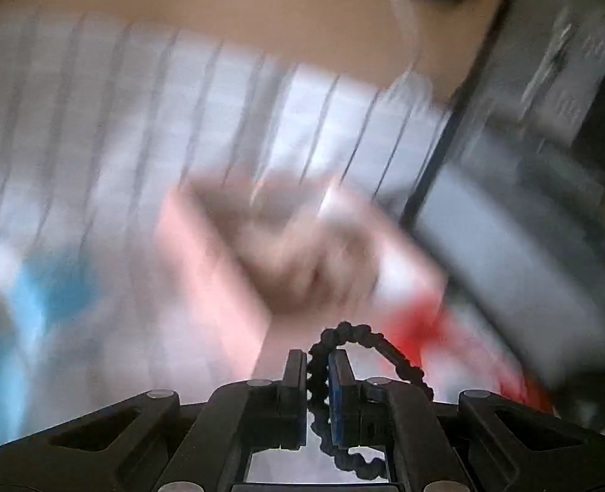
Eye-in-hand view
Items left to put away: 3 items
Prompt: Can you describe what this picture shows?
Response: A black gripper holds a dark beaded loop in front of a blurry pink open box on a pale striped surface.

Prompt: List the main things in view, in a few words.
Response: Black gripper, beaded loop, pink box, striped surface, red and blue items

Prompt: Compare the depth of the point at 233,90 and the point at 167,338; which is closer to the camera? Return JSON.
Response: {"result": "point at 167,338"}

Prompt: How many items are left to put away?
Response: 3 items

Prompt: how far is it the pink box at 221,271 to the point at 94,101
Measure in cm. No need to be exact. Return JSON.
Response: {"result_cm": 22}

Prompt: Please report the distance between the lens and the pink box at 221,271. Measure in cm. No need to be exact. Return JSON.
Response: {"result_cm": 31}

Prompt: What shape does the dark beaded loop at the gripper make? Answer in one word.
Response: Oval

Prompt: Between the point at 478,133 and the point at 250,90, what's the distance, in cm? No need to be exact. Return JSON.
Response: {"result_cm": 26}

